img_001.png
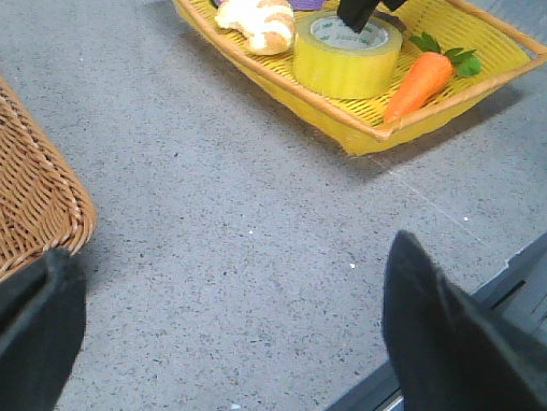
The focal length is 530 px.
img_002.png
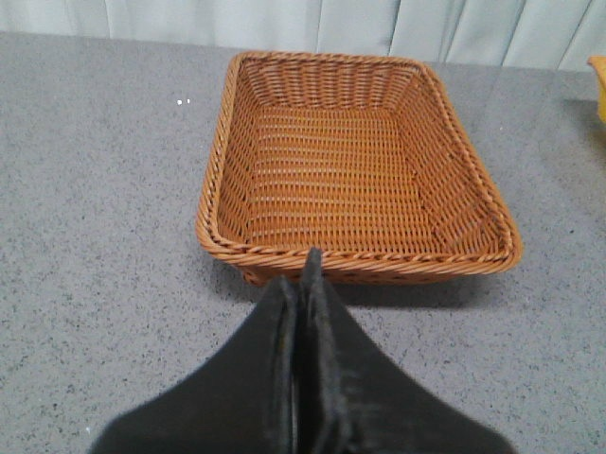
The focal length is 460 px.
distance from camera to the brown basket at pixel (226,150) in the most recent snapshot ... 424 mm
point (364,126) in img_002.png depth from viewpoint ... 560 mm
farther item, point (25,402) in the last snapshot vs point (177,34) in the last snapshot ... point (177,34) in the last snapshot
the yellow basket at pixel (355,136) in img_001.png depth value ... 448 mm
